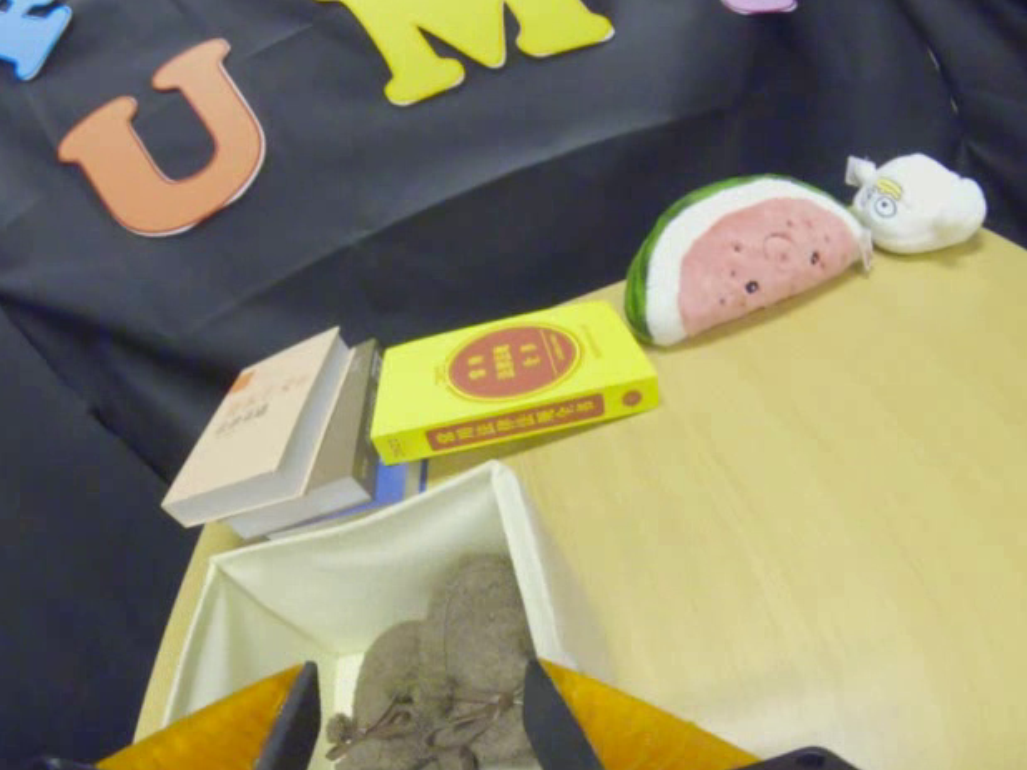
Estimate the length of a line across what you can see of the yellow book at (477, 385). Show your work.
True size ~ 27.0 cm
Edges: (376, 407), (640, 351)
Size in the image = sqrt((640 - 376)**2 + (407 - 351)**2) = 270 px
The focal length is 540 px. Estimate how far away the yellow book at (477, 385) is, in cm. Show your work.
Distance = focal length * true size / size in the image = 540 * 27.0 / 270 = 54.0 cm
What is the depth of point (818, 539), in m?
0.298
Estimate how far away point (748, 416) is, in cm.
41.9
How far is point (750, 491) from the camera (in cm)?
36.3
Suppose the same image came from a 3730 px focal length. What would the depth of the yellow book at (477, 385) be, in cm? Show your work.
Distance = focal length * true size / size in the image = 3730 * 27.0 / 270 = 373.0 cm
